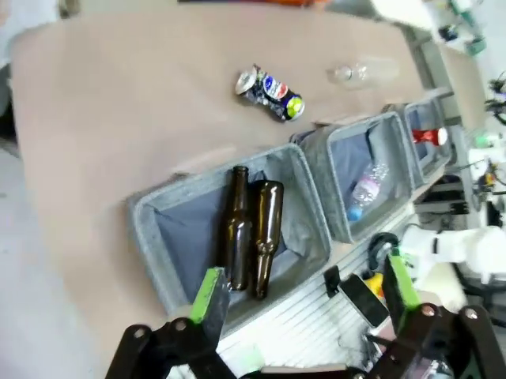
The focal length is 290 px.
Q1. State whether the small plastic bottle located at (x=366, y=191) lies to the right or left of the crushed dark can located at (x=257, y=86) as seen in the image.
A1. Right

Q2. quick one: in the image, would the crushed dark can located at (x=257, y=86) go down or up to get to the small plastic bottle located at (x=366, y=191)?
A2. Down

